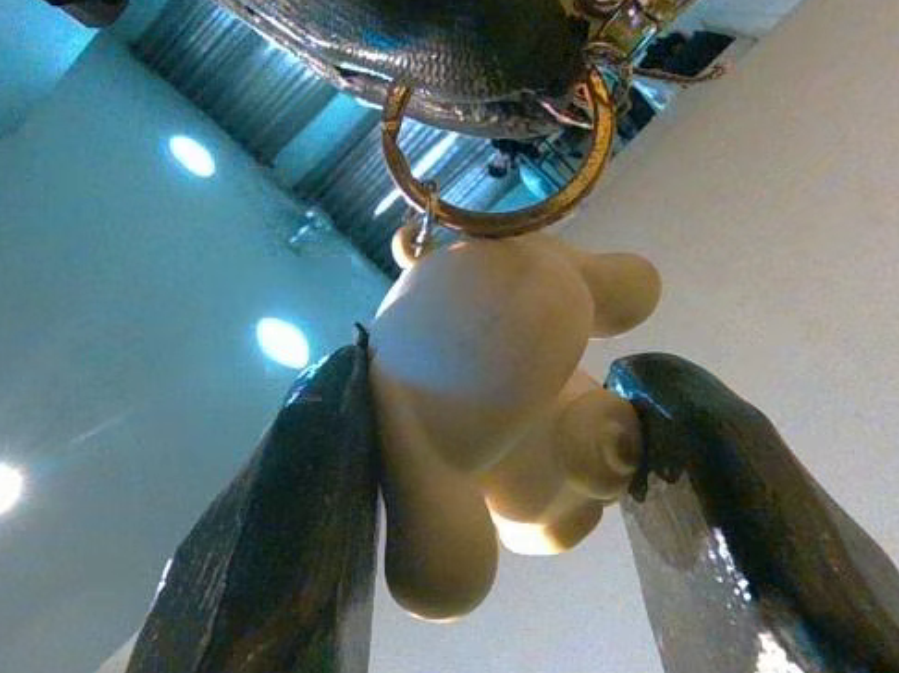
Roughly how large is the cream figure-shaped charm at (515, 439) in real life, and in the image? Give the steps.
Real span ≈ 3.8 cm
Endpoints: (515, 239), (515, 550)
Span in the image = 550 − 239 = 311 px
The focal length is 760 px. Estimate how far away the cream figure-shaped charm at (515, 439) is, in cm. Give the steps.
Distance from the camera = focal length × real span ÷ span in the image = 760 × 3.8 ÷ 311 = 9.3 cm
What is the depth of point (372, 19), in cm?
7.8
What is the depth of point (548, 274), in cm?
8.9
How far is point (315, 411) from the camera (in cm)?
7.7
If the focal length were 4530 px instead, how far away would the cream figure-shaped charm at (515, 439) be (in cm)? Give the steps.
Distance from the camera = focal length × real span ÷ span in the image = 4530 × 3.8 ÷ 311 = 55.4 cm
